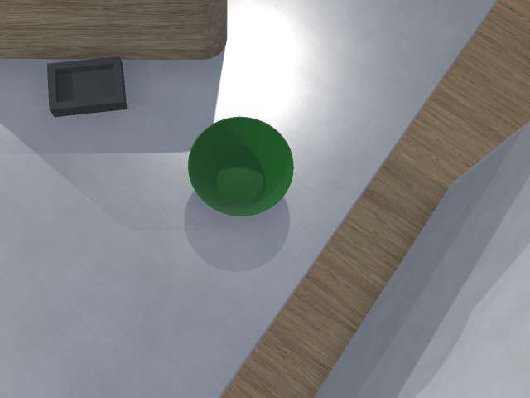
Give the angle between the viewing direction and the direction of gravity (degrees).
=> 17
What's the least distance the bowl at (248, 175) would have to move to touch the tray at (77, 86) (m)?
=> 0.107
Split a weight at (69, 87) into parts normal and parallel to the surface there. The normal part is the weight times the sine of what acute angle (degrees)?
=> 90
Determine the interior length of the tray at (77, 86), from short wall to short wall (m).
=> 0.064
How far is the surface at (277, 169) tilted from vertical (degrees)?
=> 28
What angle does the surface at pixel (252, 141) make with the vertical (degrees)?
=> 29
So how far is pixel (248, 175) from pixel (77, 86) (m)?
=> 0.219
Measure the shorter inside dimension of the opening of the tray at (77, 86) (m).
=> 0.041
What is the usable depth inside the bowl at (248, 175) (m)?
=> 0.051
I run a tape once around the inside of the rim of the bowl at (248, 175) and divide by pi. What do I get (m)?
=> 0.105
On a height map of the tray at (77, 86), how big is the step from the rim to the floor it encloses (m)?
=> 0.010
